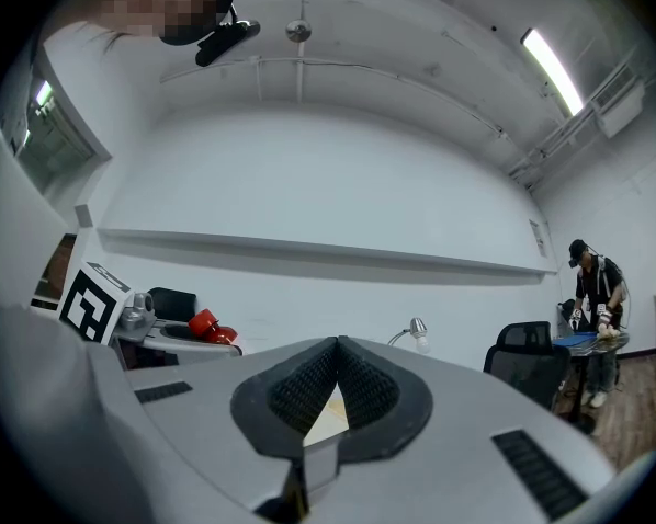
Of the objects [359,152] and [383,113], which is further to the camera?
[383,113]

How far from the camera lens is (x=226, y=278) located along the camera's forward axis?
0.91m

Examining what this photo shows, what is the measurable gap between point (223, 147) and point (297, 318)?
1.40 m

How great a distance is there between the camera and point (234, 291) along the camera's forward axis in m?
0.90

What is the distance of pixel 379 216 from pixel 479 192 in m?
1.41

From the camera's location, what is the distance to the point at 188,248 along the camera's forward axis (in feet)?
3.04

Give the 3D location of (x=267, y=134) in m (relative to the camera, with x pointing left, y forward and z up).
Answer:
(0.516, 1.119, 1.046)

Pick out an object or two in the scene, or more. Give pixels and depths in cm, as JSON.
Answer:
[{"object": "bottle", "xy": [210, 326], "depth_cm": 16.3}]

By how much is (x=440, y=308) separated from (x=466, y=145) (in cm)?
223.5

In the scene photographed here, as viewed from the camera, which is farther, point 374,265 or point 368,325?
point 374,265

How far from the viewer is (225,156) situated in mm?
1012

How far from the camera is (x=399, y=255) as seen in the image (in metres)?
1.00

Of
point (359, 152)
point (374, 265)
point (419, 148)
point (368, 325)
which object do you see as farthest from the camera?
point (419, 148)

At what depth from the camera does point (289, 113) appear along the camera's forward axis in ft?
4.07

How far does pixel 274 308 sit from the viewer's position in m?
0.90

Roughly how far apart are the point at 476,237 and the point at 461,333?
79.8 cm

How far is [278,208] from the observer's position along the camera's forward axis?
92.3 cm

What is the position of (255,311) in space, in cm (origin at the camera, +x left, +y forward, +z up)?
(41.3, 88.4, -28.3)
